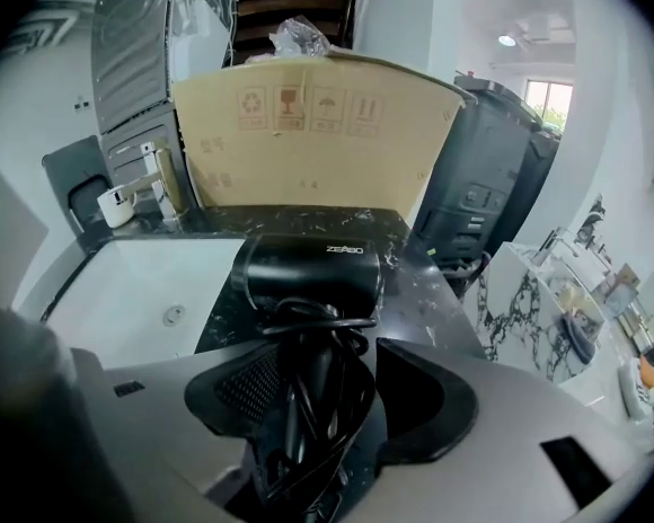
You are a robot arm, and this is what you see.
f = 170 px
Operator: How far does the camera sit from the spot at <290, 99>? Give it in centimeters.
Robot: 19.5 centimeters
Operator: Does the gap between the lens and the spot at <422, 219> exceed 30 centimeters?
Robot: Yes
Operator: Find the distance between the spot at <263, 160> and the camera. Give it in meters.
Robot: 0.277 meters
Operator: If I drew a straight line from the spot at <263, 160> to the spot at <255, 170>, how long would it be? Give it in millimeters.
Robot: 28 millimeters
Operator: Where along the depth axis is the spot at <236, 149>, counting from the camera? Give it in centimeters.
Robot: 25.7 centimeters
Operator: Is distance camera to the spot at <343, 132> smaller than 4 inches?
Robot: No
